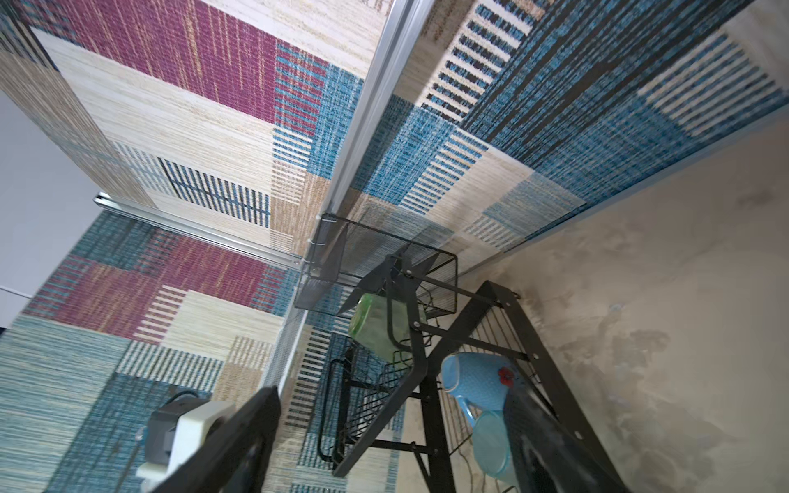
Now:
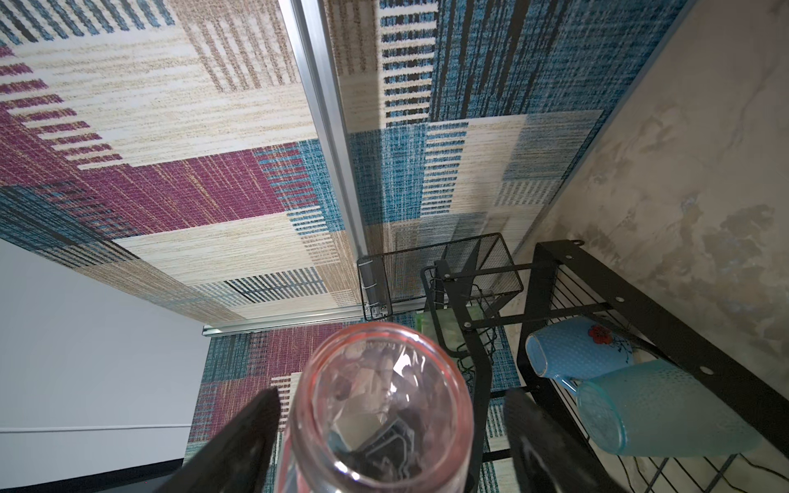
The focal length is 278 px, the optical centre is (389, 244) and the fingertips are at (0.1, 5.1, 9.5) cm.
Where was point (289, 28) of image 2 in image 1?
out of view
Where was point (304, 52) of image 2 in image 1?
out of view
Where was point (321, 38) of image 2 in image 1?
out of view
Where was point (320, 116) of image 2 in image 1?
[382, 61]
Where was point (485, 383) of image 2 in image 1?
[413, 380]
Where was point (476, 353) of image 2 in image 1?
[417, 352]
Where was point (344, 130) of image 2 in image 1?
[393, 89]
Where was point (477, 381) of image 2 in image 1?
[409, 376]
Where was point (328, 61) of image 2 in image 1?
[424, 17]
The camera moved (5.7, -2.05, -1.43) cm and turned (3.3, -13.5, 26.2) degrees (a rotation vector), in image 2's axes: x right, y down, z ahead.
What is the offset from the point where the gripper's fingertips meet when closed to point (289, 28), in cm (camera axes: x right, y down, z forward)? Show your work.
Same point in image 1: out of view, so can't triangulate
Depth ≈ 21.7 cm
Right of the camera ≈ -7.9 cm
Down from the camera ≈ -15.7 cm
Offset = (right, down, depth) - fingertips = (-7.9, -15.7, 21.7) - (0.1, 5.1, 9.5) = (-8.0, -20.8, 12.2) cm
Would the fingertips close on that exact spot? no
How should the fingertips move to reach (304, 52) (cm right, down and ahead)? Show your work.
Same point in image 1: out of view, so can't triangulate
Depth ≈ 23.1 cm
Right of the camera ≈ -7.1 cm
Down from the camera ≈ -14.9 cm
Offset = (right, down, depth) - fingertips = (-7.1, -14.9, 23.1) - (0.1, 5.1, 9.5) = (-7.2, -20.0, 13.6) cm
Would the fingertips close on that exact spot? no
